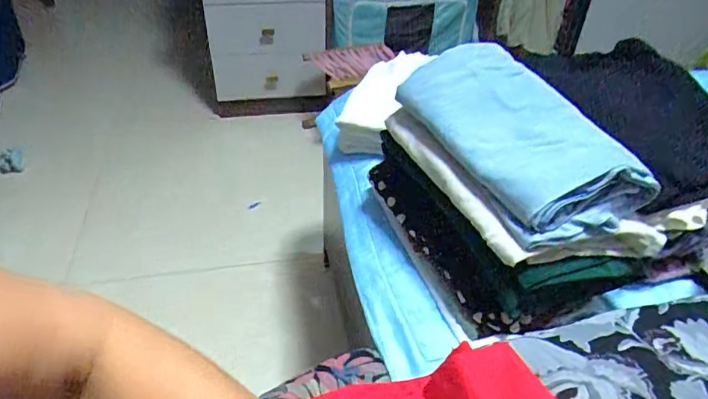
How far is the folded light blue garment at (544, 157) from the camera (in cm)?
56.4
